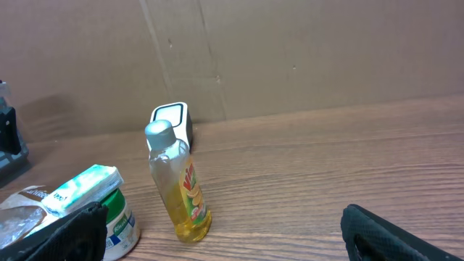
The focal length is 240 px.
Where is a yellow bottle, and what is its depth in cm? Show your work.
Location: (171, 164)
Edge pixels: (157, 187), (195, 174)
Span in the image = √((195 - 157)² + (187 - 174)²) = 40 px
Physical span ≈ 4.7 cm
Depth = focal length × physical span / span in the image = 240 × 4.7 / 40 = 28.2 cm
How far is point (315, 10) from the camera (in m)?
0.489
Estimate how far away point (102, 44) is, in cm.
62.3
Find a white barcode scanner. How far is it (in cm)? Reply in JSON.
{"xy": [172, 112], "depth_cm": 54.6}
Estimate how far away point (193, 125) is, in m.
0.671
